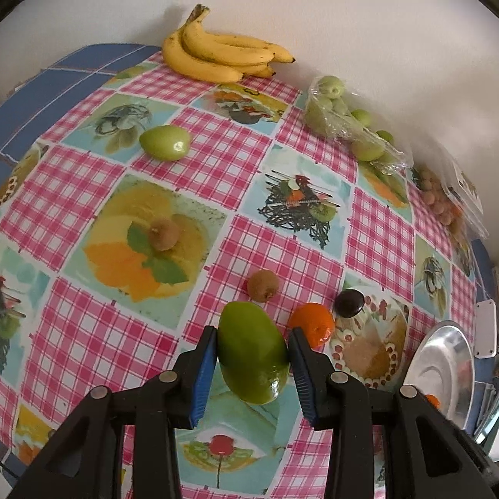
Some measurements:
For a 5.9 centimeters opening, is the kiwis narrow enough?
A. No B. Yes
B.
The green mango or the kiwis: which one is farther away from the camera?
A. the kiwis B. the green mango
A.
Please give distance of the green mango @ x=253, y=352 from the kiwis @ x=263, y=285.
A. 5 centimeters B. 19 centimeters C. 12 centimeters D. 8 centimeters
D.
